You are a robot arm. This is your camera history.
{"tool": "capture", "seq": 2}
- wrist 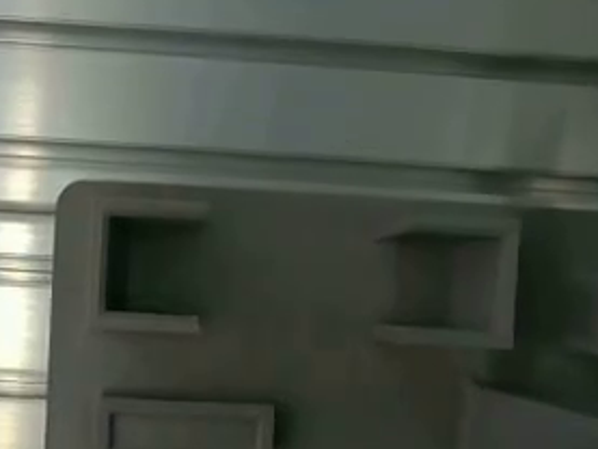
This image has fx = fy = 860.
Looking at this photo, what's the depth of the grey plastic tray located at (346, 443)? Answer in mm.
290
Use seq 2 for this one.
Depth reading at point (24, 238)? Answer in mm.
282
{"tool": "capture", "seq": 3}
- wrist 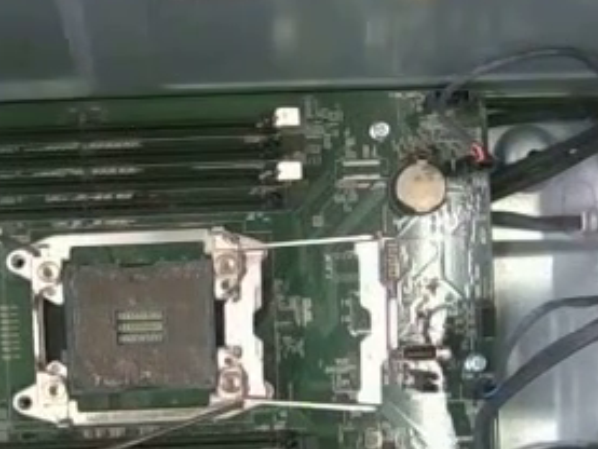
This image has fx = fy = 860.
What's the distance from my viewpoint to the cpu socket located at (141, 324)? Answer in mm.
333
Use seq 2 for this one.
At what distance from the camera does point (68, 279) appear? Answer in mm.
277
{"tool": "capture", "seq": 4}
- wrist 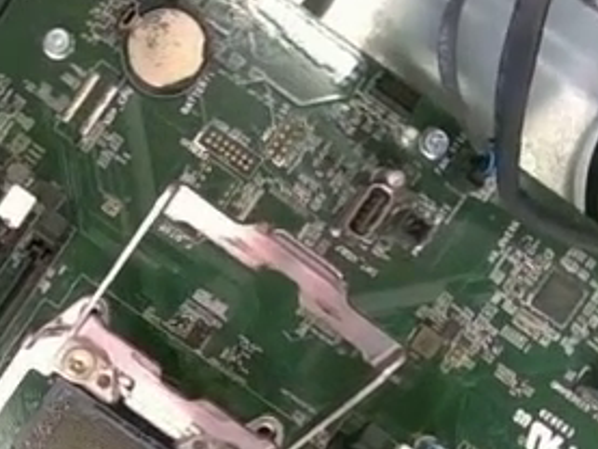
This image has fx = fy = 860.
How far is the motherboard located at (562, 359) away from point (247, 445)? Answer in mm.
91
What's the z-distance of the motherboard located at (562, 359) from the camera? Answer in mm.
242
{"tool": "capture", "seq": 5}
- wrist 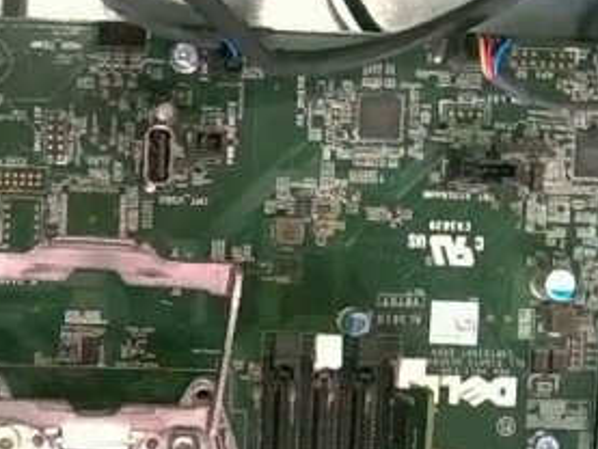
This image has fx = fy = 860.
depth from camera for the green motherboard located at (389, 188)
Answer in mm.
235
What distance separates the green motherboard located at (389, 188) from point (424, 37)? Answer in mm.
39
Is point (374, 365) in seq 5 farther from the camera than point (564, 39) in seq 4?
No
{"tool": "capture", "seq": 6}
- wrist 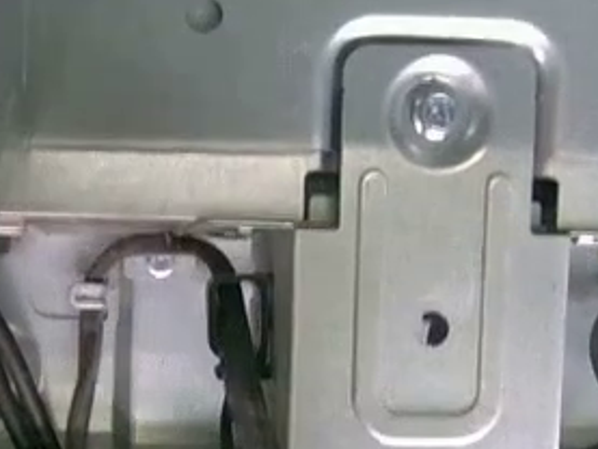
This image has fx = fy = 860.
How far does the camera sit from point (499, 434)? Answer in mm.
154
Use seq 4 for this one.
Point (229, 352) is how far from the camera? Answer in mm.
226
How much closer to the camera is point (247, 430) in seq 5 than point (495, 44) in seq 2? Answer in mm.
90
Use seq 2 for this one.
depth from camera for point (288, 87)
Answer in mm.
301
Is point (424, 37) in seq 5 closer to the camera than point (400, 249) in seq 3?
Yes
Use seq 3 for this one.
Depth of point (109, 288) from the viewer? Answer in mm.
333
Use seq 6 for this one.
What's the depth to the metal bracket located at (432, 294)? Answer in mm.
152
